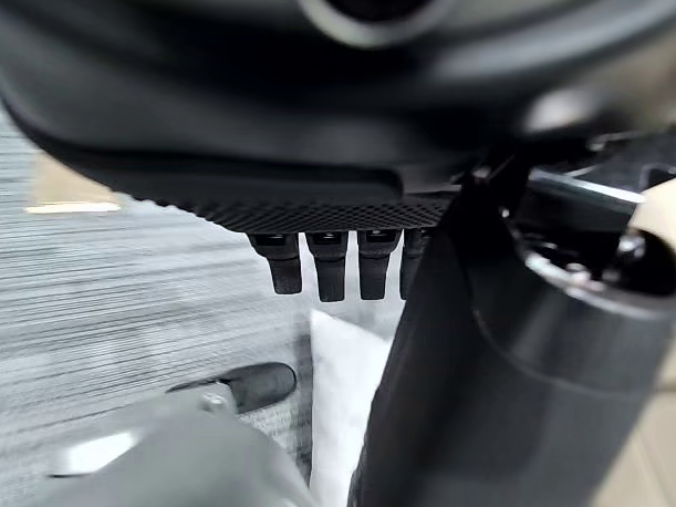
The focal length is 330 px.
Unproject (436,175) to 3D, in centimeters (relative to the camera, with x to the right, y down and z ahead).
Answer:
(1.8, -1.4, 6.0)

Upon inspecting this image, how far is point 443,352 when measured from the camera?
6.2 cm

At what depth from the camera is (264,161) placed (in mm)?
62

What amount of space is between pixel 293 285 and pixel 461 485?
0.417ft

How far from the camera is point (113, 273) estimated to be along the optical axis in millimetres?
566

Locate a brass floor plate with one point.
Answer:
(61, 188)

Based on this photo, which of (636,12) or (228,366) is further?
(228,366)

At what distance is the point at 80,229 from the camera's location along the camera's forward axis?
571 mm

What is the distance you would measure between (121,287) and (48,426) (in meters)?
0.222

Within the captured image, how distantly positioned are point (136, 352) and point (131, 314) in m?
0.061

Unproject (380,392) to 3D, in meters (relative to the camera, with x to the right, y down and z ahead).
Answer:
(0.011, 0.037, 0.088)

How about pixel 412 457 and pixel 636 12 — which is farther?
pixel 412 457

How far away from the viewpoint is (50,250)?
0.555 metres

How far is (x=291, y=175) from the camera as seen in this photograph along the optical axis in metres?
0.064

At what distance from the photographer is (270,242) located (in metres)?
0.130

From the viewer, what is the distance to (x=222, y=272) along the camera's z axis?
60.4 cm

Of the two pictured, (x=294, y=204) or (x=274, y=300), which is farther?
(x=274, y=300)

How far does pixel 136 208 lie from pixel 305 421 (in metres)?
0.455
